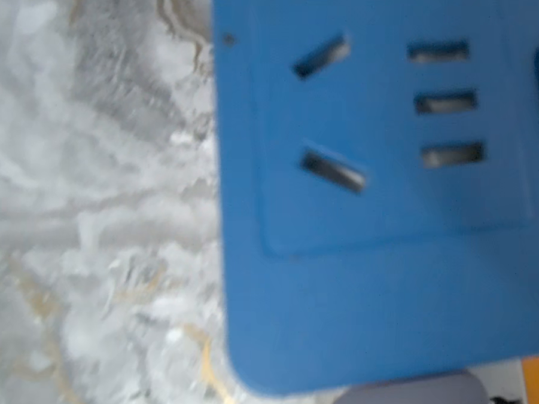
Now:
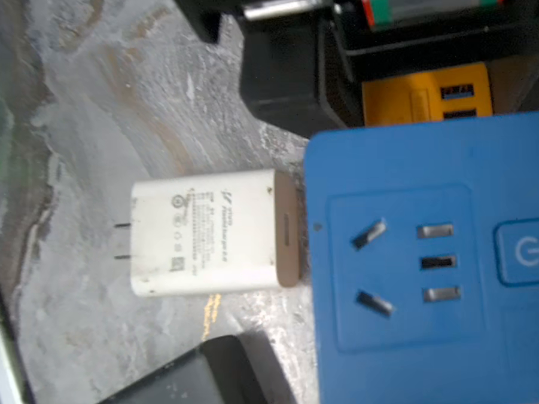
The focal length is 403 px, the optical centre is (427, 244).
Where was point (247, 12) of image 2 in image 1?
moved
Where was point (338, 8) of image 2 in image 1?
moved
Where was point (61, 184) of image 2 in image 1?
out of view
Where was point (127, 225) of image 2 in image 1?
out of view
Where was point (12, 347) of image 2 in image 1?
out of view
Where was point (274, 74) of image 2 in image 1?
moved
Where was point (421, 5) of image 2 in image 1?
moved
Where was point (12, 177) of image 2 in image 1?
out of view
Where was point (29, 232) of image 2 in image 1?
out of view
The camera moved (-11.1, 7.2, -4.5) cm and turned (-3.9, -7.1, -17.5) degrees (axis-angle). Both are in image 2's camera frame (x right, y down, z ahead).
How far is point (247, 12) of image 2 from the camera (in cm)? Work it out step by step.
Same point in image 1: it moved, so can't triangulate
Depth by eye ≈ 8.8 cm
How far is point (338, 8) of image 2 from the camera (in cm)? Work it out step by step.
Same point in image 1: it moved, so can't triangulate
Depth by eye ≈ 8.6 cm
